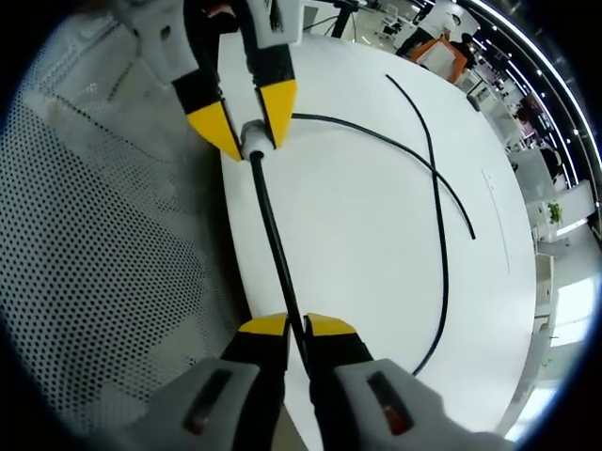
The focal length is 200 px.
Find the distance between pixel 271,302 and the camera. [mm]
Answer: 157 mm.
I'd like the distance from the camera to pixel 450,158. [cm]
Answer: 28 cm.
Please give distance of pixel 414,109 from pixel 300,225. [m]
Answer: 0.35 m.
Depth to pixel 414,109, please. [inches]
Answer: 12 in.
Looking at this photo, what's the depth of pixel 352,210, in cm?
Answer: 20 cm.
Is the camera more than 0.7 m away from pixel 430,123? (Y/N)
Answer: N.
